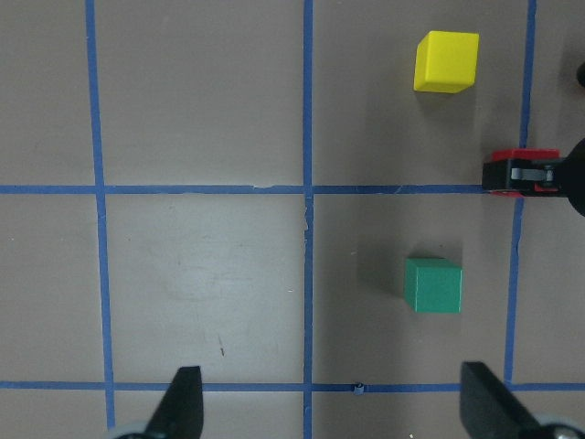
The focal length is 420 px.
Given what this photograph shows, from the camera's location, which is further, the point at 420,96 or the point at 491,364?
the point at 491,364

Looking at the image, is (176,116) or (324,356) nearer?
(176,116)

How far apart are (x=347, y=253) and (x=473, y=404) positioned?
35.8 centimetres

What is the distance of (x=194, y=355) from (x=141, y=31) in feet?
1.227

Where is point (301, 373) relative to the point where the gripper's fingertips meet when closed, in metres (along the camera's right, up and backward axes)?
(-0.005, -0.125, -0.348)

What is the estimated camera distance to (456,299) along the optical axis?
17.53 inches

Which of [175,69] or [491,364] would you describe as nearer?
[175,69]

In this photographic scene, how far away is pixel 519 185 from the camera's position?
36.7cm

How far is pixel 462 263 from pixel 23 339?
0.528 metres

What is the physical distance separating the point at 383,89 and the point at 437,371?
33.6 centimetres

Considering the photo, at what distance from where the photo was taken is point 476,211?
0.485 meters

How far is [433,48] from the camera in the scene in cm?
41.9

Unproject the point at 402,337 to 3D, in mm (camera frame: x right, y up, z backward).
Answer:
(128, -138, -502)

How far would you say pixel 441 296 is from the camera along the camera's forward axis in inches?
17.53

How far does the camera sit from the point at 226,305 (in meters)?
0.500

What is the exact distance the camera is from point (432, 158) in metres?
0.478

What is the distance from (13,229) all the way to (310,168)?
0.351m

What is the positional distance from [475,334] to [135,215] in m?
0.421

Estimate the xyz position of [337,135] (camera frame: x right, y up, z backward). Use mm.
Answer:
(48, 96, -476)

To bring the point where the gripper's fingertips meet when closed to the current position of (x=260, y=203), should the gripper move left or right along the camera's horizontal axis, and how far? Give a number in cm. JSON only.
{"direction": "left", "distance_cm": 5.1}

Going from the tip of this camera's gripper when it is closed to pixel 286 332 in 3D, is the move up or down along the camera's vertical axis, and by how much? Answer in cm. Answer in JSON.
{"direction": "down", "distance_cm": 7.4}

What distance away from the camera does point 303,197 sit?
484 mm

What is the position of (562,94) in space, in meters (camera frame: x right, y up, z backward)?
(0.298, 0.141, -0.470)

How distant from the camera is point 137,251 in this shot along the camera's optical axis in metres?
0.493

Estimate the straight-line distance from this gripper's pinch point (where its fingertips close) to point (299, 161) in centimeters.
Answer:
34.3
